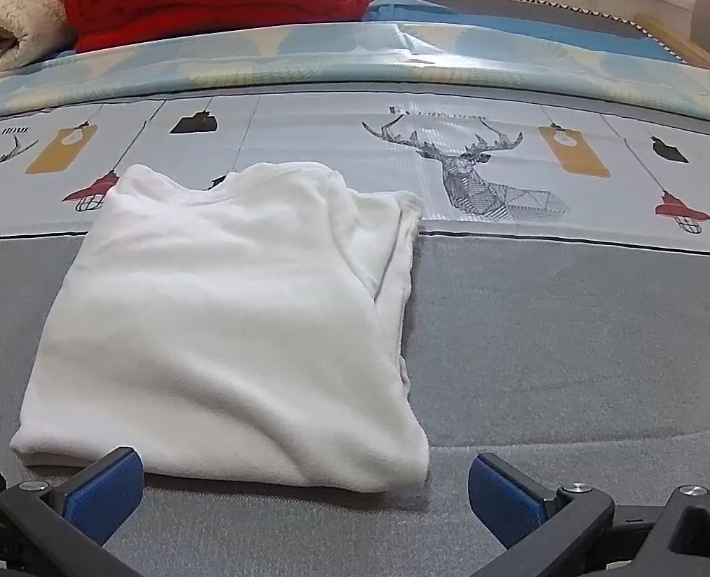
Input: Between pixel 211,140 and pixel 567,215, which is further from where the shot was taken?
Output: That's pixel 211,140.
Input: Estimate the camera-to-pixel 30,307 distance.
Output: Approximately 35.7 centimetres.
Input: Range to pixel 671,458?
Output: Close to 27.4 centimetres.
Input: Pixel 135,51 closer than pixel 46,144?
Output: no
